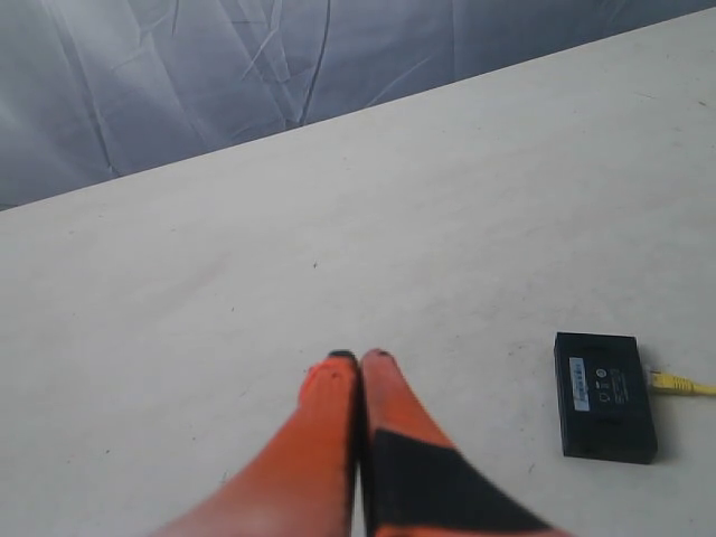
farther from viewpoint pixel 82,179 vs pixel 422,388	pixel 82,179
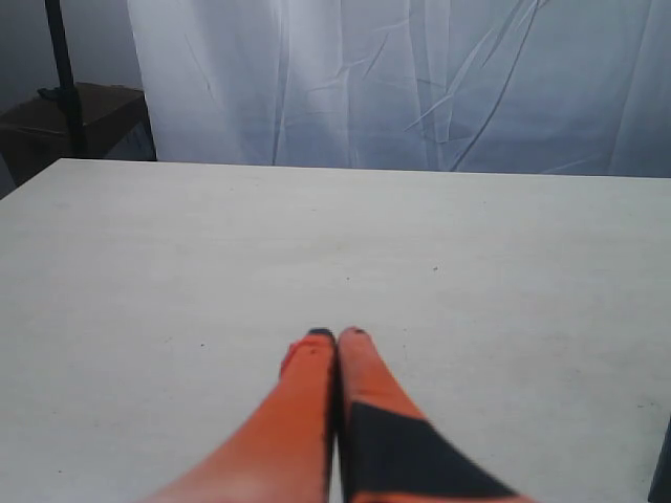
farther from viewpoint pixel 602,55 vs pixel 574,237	pixel 602,55
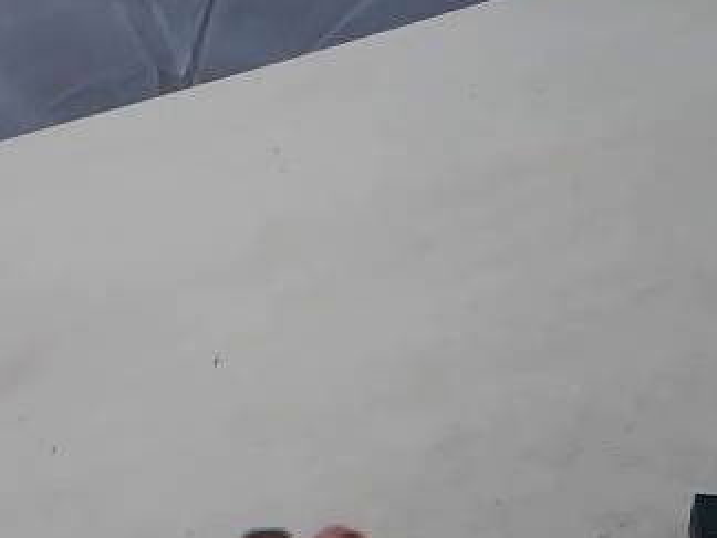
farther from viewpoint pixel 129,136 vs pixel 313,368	pixel 129,136
